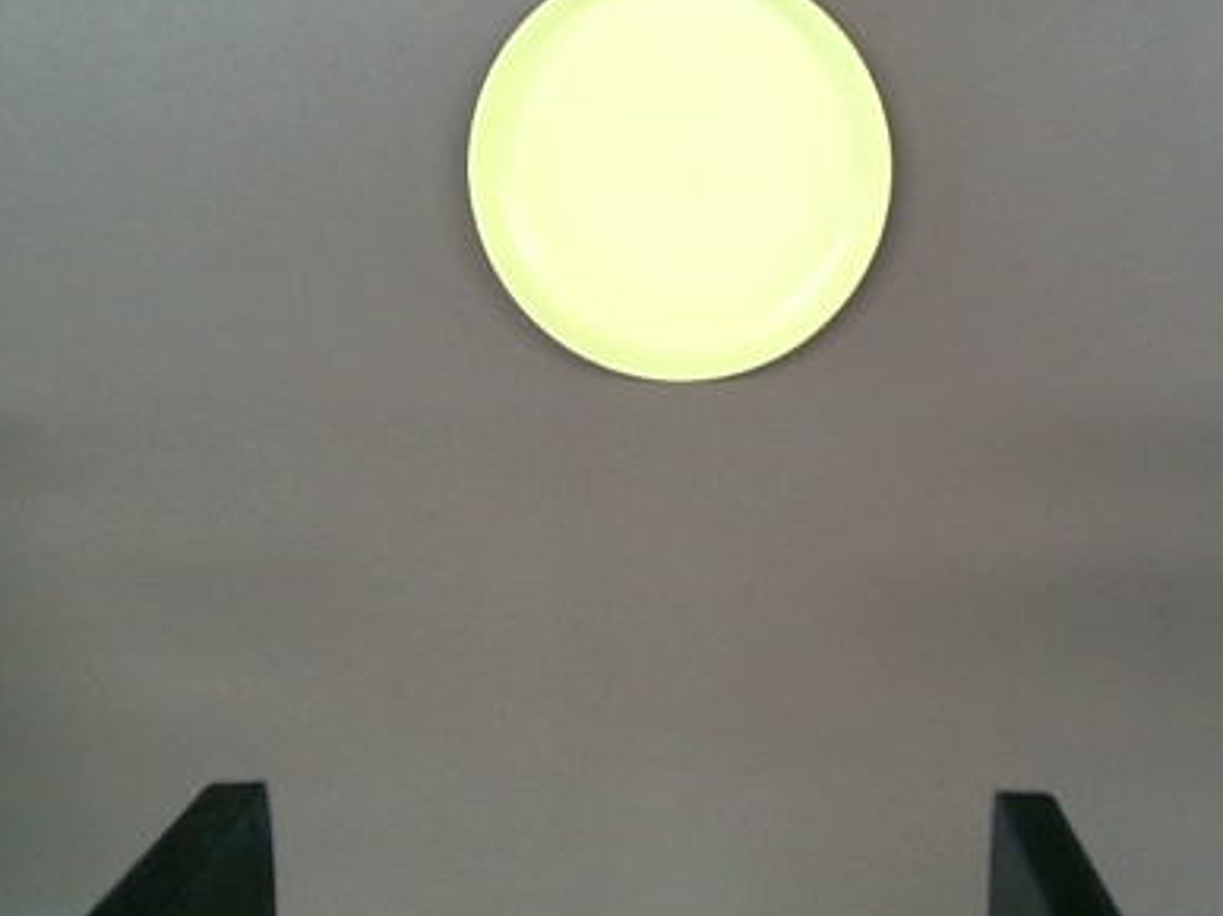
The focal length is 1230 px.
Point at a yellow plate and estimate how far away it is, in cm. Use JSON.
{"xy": [681, 168], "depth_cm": 54.4}
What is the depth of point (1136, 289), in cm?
55.2
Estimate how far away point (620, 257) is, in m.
0.551
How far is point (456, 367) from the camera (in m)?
0.566
